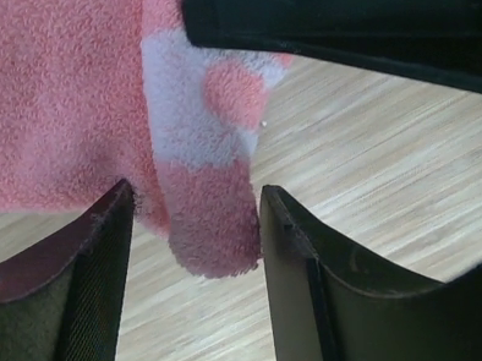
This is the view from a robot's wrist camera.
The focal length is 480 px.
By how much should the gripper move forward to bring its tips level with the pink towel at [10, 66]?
Around 1.4 cm to go.

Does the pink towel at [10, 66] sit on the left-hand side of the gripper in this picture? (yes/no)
yes

